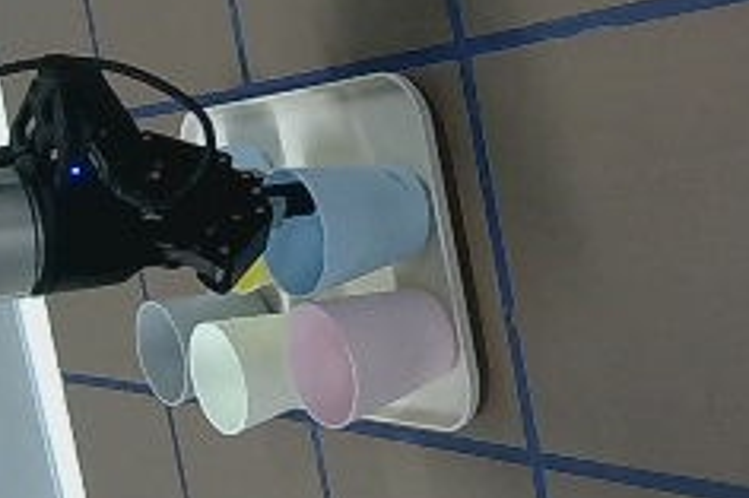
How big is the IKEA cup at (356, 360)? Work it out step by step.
Physical size ≈ 9.7 cm
Edge pixels: (293, 367), (457, 349)
Size in the image = sqrt((457 - 293)^2 + (367 - 349)^2) = 165 px
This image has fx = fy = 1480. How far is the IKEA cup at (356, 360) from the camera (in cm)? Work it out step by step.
Depth = focal length * physical size / size in the image = 1480 * 9.7 / 165 = 87.0 cm
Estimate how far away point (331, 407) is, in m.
0.858
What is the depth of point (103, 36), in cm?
121.6
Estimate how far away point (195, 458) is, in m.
1.239
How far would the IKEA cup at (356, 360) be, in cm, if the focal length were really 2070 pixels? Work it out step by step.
Depth = focal length * physical size / size in the image = 2070 * 9.7 / 165 = 121.7 cm
